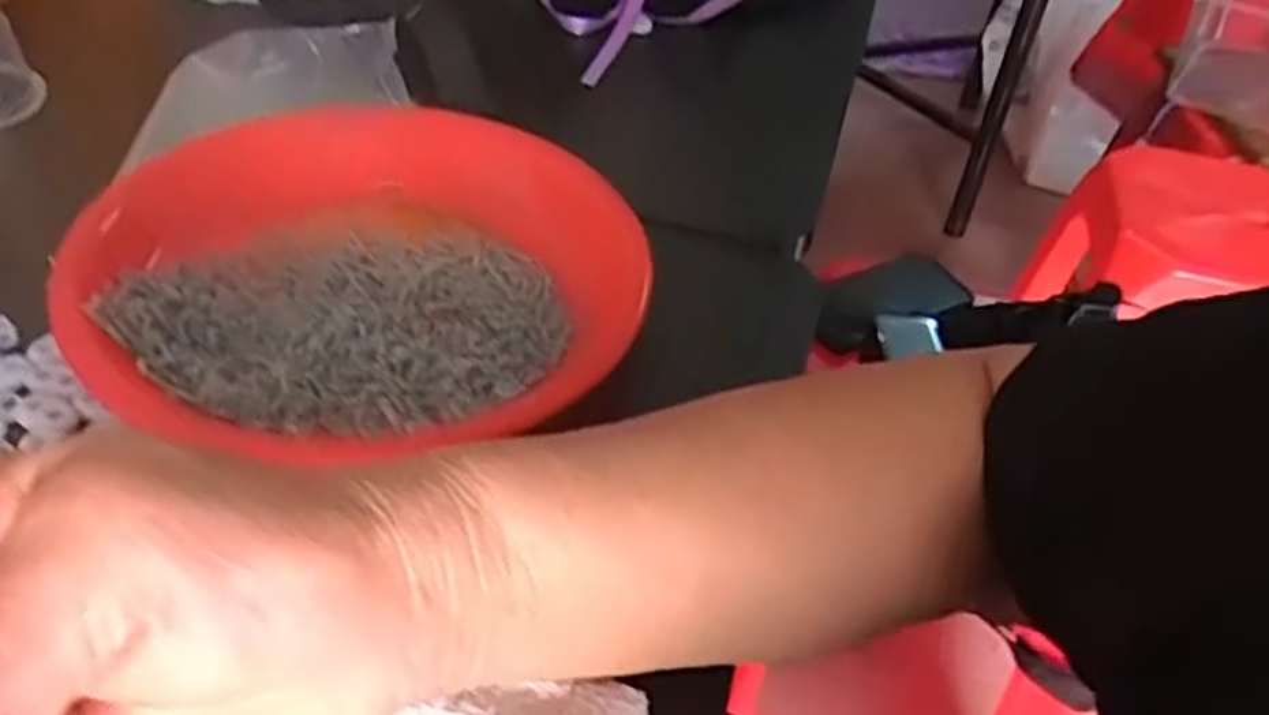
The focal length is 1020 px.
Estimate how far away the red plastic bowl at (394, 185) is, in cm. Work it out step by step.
Edge pixels: (49, 318), (651, 249)
True span ≈ 25.6 cm
Apparent span = √((651 − 49)² + (318 − 249)²) = 606 px
Depth = focal length × true span ÷ apparent span = 1020 × 25.6 ÷ 606 = 43.1 cm
